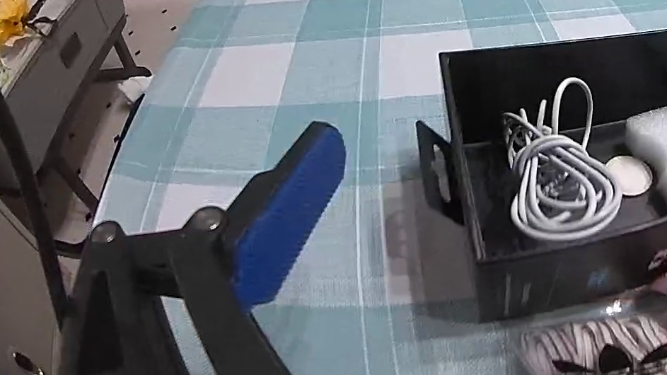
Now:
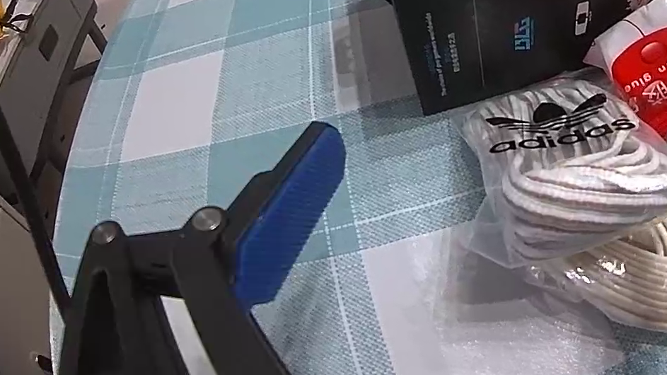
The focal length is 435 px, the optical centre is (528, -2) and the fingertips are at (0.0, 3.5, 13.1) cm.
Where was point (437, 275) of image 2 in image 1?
out of view
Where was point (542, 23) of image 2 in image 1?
[618, 267]
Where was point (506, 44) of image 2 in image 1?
[579, 285]
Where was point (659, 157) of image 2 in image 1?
out of view
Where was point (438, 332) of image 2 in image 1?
out of view
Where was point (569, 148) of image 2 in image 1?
out of view
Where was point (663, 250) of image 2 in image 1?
out of view
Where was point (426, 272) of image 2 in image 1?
out of view
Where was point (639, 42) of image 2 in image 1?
out of view
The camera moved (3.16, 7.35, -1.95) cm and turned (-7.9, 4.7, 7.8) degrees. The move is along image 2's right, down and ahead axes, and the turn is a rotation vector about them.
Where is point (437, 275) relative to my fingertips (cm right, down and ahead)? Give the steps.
Same point in image 1: out of view, so can't triangulate
Estimated depth: about 13.4 cm
Right of the camera: about -3.3 cm
Down from the camera: about 10.2 cm
Offset = (right, down, depth) - fingertips = (-3.3, 10.2, 13.4) - (0.0, 3.5, 13.1) = (-3.3, 6.7, 0.3) cm
If I closed now, would that point be between the fingertips? no
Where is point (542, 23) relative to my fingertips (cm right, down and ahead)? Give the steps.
Same point in image 1: (618, 267)
Lens distortion: too large to triangulate
Estimated depth: about 18.8 cm
Right of the camera = (x - centre x) * depth / focal length = (542 - 528) * 18.8 / 435 = 0.6 cm
Down from the camera = (y - centre y) * depth / focal length = (23 - (-2)) * 18.8 / 435 = 1.1 cm
Offset = (right, down, depth) - fingertips = (0.6, 1.1, 18.8) - (0.0, 3.5, 13.1) = (0.6, -2.4, 5.7) cm
If I closed now, would that point be between the fingertips? no
